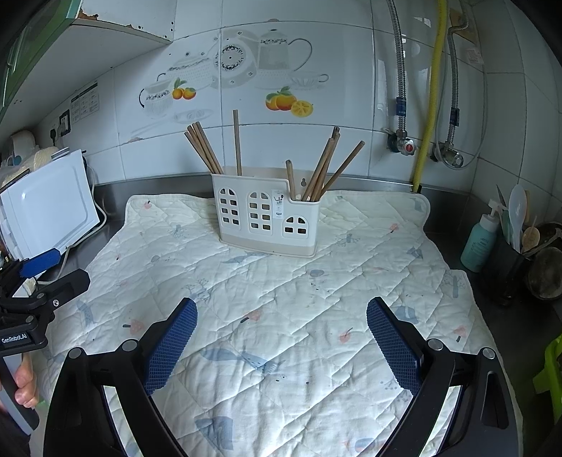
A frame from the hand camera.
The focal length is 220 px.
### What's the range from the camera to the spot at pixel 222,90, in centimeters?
40.1 cm

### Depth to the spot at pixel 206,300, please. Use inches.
11.6 in

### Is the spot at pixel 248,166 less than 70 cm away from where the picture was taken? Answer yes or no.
Yes

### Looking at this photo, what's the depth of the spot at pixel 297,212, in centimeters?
35.6 cm

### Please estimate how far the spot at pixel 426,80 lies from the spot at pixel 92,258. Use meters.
0.898 m

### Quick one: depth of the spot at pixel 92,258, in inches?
15.6 in

